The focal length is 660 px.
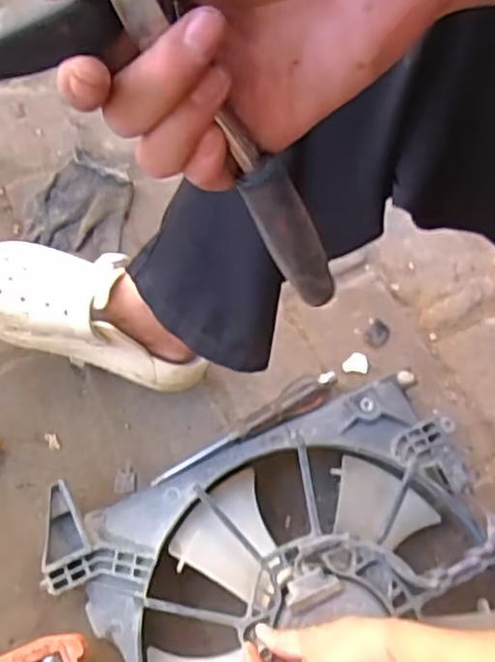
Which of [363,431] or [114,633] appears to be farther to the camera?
[363,431]

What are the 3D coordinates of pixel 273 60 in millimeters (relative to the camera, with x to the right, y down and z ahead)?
(8, -94, 226)

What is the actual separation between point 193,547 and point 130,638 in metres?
0.097

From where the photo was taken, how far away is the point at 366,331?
2.466 ft

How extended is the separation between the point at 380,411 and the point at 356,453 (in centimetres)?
5.9

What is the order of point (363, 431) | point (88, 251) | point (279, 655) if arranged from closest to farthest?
point (279, 655) → point (363, 431) → point (88, 251)

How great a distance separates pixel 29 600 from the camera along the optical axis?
24.91 inches

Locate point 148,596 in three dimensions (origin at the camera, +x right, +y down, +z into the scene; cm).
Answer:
(-8.8, 22.7, 57.8)

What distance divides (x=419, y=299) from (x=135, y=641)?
0.464 m

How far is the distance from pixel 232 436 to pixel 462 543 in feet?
0.808

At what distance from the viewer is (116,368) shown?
65.5cm

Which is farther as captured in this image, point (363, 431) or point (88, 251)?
point (88, 251)

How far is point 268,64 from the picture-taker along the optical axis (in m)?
0.227

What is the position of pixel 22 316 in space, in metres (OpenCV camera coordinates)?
(-0.216, -0.014, 0.611)

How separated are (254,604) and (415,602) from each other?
0.440 ft

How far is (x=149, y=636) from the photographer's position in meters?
0.608

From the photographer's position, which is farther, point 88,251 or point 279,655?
point 88,251

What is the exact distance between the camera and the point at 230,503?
636 millimetres

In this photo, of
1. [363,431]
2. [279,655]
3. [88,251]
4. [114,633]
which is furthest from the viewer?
[88,251]

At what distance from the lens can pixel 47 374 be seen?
2.292 feet

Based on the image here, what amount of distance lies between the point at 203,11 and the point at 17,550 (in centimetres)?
58.7

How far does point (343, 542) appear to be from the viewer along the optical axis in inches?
23.46

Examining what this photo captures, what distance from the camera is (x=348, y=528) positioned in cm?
63.5
